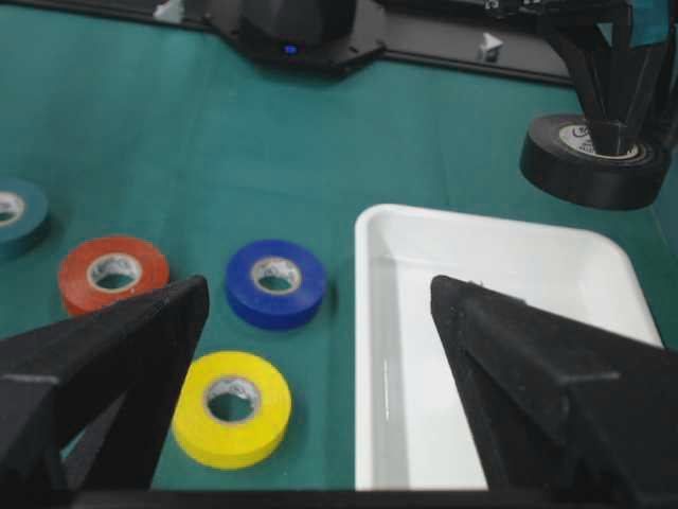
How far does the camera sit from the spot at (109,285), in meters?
approximately 0.481 m
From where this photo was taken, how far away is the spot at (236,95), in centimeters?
approximately 66.3 cm
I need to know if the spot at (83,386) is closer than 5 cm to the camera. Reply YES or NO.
NO
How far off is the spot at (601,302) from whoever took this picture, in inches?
approximately 21.3 in
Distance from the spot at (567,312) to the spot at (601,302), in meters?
approximately 0.027 m
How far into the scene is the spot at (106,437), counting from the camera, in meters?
approximately 0.121 m
